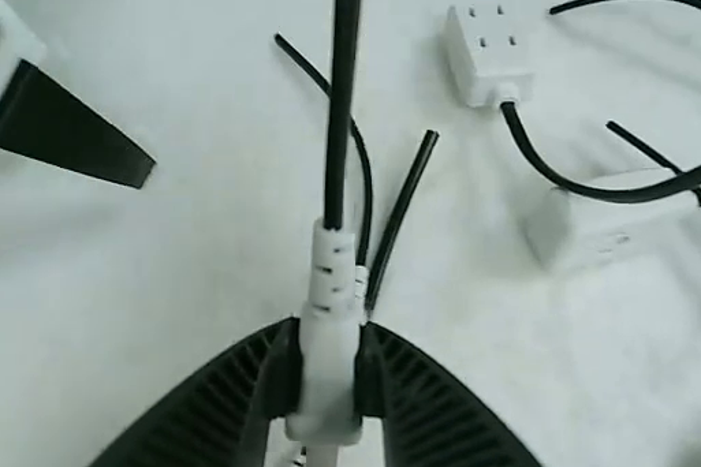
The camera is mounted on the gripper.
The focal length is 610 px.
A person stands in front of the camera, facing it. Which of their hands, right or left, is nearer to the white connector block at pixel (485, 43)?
left
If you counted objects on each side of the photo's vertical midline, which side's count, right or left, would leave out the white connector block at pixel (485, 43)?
left
